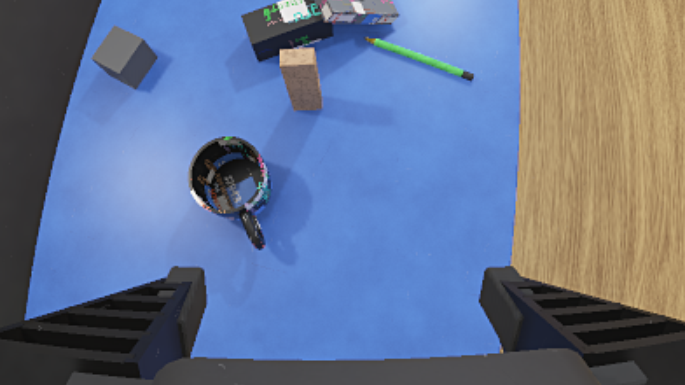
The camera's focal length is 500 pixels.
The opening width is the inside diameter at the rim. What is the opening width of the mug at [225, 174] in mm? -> 67
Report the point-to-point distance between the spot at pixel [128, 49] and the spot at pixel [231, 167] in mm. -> 178
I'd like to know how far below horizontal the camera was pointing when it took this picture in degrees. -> 78
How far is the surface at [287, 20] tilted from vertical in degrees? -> 89
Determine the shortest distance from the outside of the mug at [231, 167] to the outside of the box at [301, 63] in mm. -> 64
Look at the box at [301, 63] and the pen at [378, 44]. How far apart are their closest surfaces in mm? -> 82
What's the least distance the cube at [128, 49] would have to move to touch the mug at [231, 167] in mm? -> 142
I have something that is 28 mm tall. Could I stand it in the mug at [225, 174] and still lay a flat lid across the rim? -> yes
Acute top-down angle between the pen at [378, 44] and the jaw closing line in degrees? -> 22
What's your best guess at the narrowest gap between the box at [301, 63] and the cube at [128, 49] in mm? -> 175
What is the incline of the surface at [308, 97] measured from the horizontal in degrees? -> 90
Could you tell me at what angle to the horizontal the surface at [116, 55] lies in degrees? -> 0
